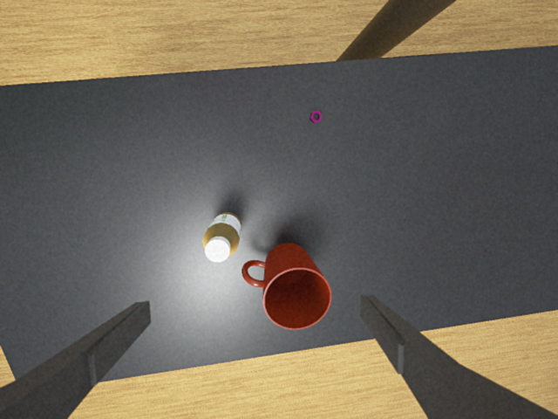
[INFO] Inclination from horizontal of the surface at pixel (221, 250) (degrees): 0°
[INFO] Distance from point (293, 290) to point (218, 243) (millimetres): 187 mm
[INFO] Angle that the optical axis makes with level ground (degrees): 76°
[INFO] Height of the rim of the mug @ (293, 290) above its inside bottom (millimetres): 106 mm
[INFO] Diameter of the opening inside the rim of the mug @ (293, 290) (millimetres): 91 mm
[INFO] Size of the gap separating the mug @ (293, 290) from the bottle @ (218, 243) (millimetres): 30 mm
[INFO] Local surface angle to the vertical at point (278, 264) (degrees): 3°
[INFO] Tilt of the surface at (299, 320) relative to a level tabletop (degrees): 88°
